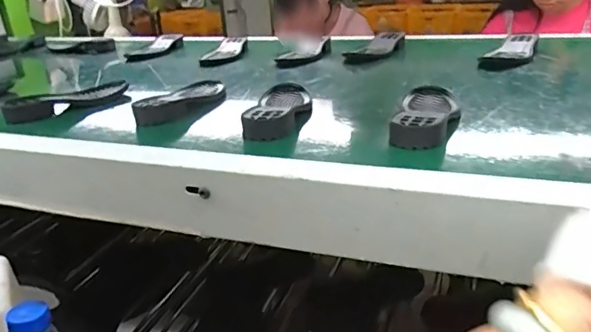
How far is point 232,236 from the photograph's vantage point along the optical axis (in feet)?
1.618

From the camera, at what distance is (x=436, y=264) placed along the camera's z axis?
41.9cm

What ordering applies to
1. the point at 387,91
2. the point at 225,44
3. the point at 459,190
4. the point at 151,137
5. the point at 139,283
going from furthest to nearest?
1. the point at 225,44
2. the point at 139,283
3. the point at 387,91
4. the point at 151,137
5. the point at 459,190

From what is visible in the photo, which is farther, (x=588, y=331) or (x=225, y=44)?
(x=225, y=44)

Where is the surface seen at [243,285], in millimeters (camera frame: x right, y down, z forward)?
(-97, 225, 902)

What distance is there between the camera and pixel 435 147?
0.512 meters

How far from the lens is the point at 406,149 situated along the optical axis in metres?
0.512

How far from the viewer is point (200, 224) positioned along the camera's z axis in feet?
1.641

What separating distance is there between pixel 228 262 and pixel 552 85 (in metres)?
0.612

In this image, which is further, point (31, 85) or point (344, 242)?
point (31, 85)

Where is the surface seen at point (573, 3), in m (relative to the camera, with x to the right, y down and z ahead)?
(0.766, -0.448, 1.327)

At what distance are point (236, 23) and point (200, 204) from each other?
188.7cm

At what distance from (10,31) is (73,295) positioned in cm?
118.9

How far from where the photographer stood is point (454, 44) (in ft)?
3.138

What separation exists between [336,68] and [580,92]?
398 millimetres

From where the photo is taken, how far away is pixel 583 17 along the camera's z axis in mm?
1339

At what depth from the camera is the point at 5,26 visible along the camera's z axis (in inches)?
64.01

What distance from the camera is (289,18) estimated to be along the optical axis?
1.722 meters

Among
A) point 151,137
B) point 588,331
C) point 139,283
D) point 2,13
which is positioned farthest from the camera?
point 2,13

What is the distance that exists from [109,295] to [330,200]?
0.605 metres

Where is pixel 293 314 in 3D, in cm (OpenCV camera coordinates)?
(-0.4, 28.2, 91.3)

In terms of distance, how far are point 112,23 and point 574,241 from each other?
171.3 centimetres

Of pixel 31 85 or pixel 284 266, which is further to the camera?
pixel 31 85
